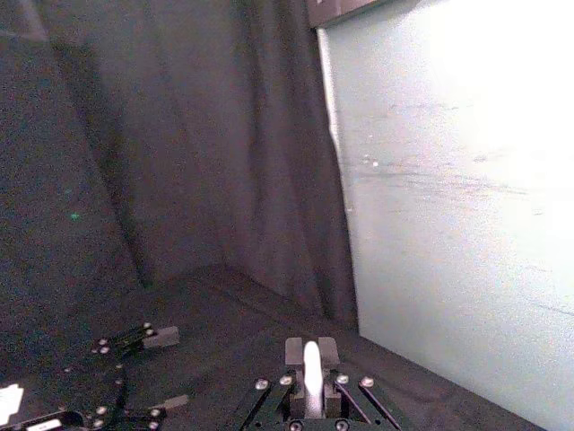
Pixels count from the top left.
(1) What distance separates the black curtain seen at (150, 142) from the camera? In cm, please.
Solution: 71.7 centimeters
